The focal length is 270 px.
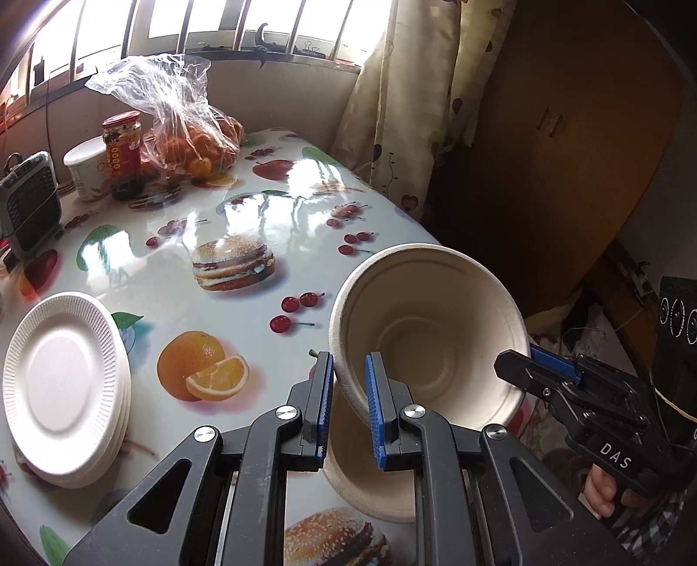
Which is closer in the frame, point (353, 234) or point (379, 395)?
point (379, 395)

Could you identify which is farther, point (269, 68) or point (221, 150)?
point (269, 68)

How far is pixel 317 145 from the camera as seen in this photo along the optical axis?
735mm

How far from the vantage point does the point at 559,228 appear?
68.1 centimetres

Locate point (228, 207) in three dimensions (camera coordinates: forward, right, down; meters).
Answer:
(0.336, -0.165, -0.118)

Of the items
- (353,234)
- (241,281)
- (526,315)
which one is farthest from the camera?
(526,315)

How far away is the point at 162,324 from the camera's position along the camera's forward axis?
204 millimetres

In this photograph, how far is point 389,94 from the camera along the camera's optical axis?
18.59 inches

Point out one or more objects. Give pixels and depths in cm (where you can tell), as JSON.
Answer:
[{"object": "red-lidded jar", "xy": [124, 152]}, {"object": "small grey fan", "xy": [30, 200]}, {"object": "curtain", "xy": [400, 109], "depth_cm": 49.0}, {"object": "beige paper bowl", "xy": [431, 344], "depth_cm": 18.5}, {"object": "fruit-print table", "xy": [261, 270], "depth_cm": 28.0}, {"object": "white tub", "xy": [87, 170]}]

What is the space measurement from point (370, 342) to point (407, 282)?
0.154ft

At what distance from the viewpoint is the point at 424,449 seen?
63 millimetres

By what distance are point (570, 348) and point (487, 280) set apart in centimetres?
105.7

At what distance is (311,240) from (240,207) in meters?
0.117

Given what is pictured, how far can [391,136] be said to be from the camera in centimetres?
53.3

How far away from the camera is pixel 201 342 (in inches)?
8.14

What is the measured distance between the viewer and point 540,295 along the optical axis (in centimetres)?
80.8

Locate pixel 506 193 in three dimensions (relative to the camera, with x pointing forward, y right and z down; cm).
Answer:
(80.1, 57.9, -35.7)

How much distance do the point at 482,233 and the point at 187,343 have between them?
3.333 ft
